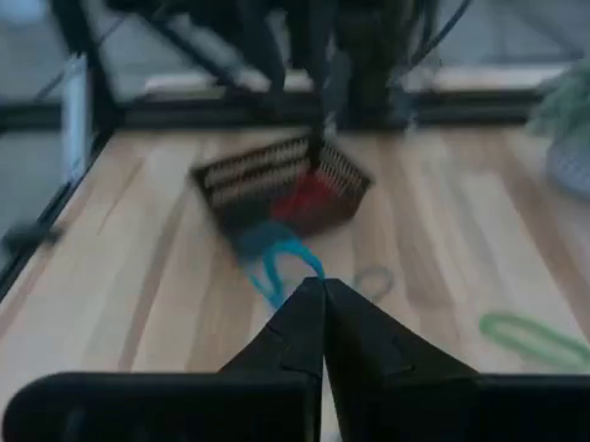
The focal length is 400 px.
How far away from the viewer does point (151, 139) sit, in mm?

Point (151, 139) sits about 546 mm away.

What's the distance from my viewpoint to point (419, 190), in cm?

Approximately 44.8 cm.

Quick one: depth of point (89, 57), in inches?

Roughly 19.1 in from the viewpoint.

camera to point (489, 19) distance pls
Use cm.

Looks like 312.4 cm.

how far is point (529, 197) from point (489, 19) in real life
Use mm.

They're about 3346 mm apart.

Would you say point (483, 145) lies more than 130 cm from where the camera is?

no

